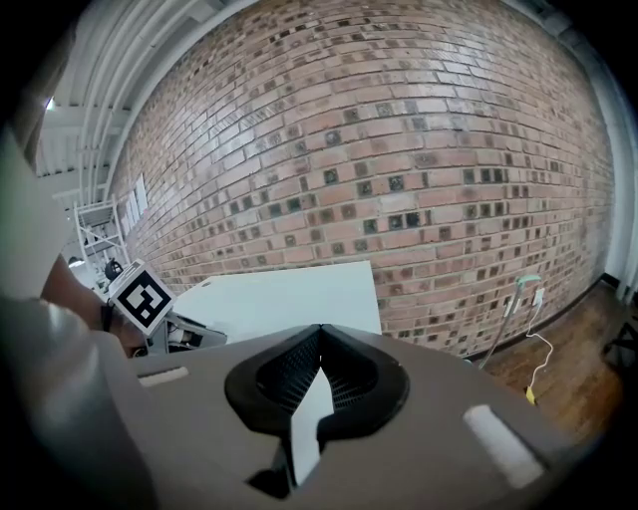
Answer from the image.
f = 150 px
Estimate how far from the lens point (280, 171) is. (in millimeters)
Point (280, 171) sits about 474 millimeters away.
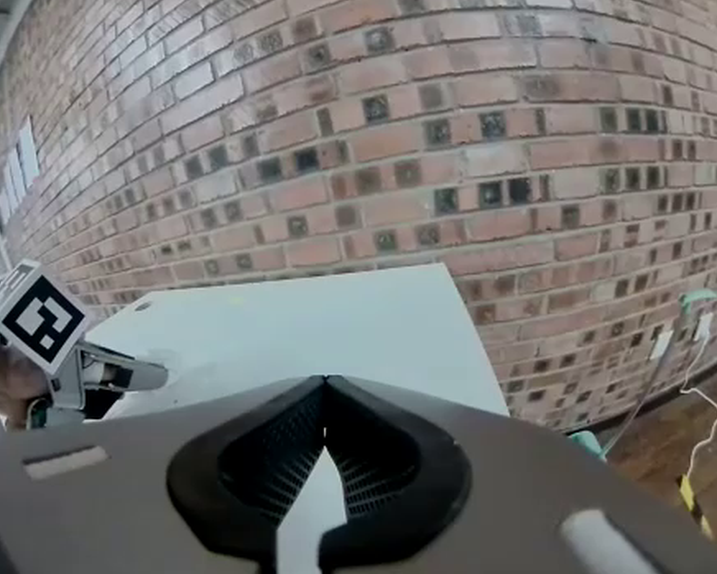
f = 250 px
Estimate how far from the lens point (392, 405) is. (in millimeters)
Point (392, 405) sits about 85 millimeters away.
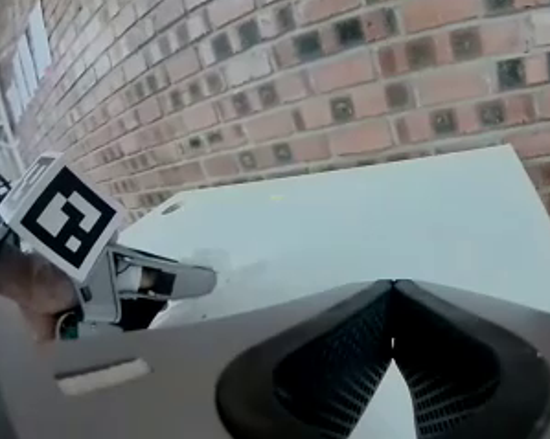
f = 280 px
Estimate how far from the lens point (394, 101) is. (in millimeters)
Point (394, 101) sits about 383 millimeters away.
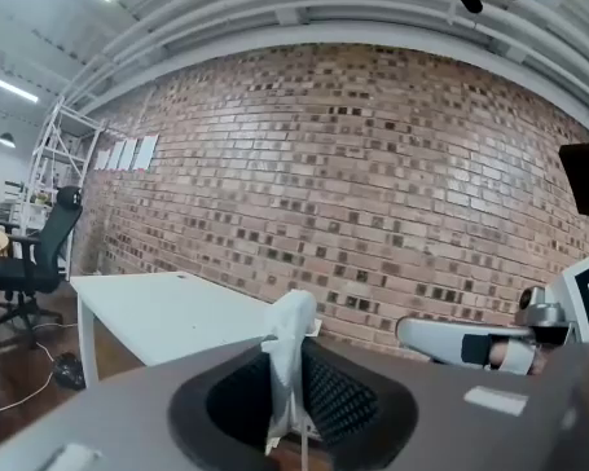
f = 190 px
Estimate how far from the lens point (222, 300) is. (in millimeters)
Point (222, 300) sits about 762 millimeters away.
